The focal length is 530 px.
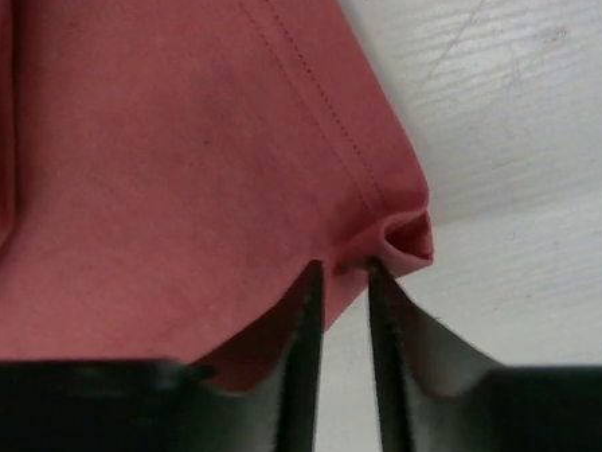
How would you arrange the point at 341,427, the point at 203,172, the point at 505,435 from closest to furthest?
1. the point at 505,435
2. the point at 203,172
3. the point at 341,427

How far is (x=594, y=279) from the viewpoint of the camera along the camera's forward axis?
0.537ft

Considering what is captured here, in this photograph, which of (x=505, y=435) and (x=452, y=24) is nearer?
(x=505, y=435)

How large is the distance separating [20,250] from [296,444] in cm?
12.7

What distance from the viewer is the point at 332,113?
135 millimetres

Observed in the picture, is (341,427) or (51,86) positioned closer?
(51,86)

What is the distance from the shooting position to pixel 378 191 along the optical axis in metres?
0.147

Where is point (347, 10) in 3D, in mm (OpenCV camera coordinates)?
(11, -51, 123)

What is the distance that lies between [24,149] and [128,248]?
3.9 cm

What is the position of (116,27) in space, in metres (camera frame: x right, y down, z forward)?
(-0.043, -0.047, 0.127)

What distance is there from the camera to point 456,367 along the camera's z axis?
77 millimetres

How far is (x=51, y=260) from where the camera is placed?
0.167 meters

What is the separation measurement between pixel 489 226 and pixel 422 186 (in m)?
0.027

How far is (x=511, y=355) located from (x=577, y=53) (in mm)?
109

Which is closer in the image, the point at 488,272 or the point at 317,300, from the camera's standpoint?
the point at 317,300

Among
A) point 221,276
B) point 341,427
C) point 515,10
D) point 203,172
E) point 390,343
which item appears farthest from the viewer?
point 341,427

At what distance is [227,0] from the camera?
12.1cm

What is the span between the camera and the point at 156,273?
16.9 cm

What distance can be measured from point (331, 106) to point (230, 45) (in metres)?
0.029

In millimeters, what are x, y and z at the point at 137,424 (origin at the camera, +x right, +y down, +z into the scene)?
(-10, 12, 34)

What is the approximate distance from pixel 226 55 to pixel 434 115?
2.17 inches

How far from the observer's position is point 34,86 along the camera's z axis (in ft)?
0.448

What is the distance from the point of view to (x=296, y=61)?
0.128m
